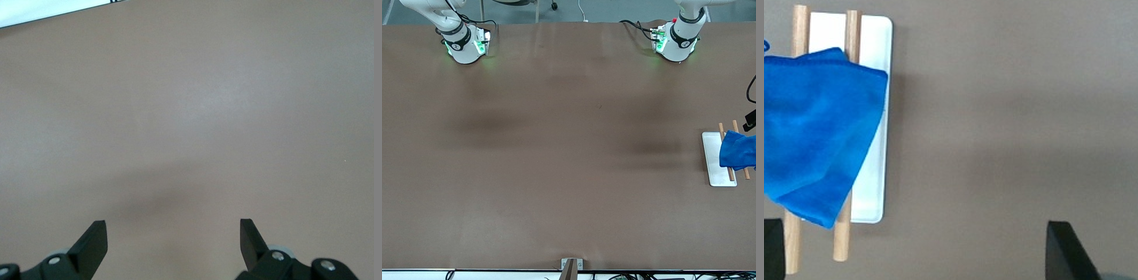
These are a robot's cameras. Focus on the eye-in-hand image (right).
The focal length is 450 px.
The TCP reaches the towel at pixel [808, 127] after a tool-frame translation of 9.8 cm left, 0.8 cm up and 19.2 cm forward.
